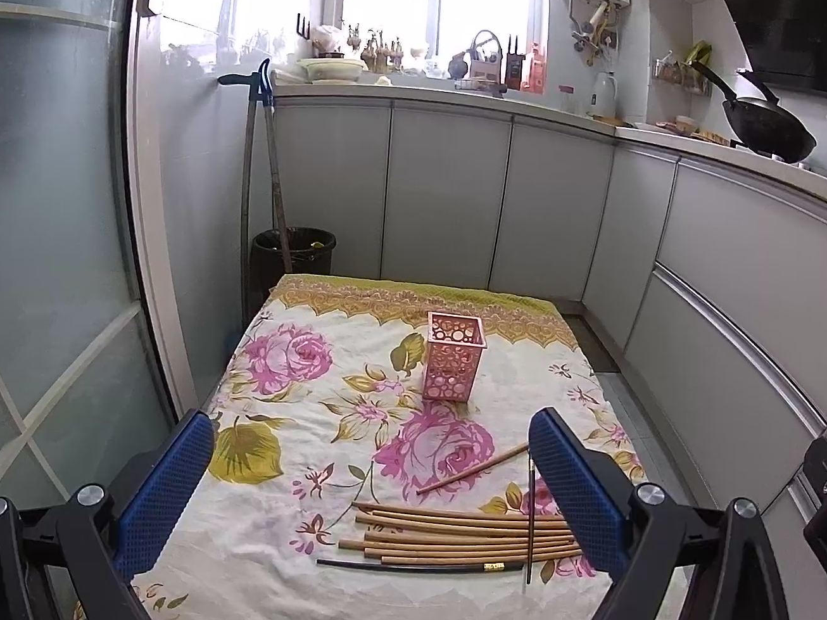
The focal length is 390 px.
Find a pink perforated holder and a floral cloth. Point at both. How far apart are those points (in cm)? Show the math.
Pink perforated holder: at (453, 357), depth ≈ 50.4 cm
Floral cloth: at (273, 607), depth ≈ 25.6 cm
Offset in the image plane ≈ 27.3 cm
Depth offset = 50.4 − 25.6 = 24.8 cm
Distance = √(offset in the image plane² + depth offset²) = √(27.3² + 24.8²) = 36.9 cm
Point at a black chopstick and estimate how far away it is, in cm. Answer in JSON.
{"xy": [418, 569], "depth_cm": 30.5}
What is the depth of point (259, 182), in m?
1.193
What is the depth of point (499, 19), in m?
1.490
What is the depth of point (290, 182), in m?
1.292
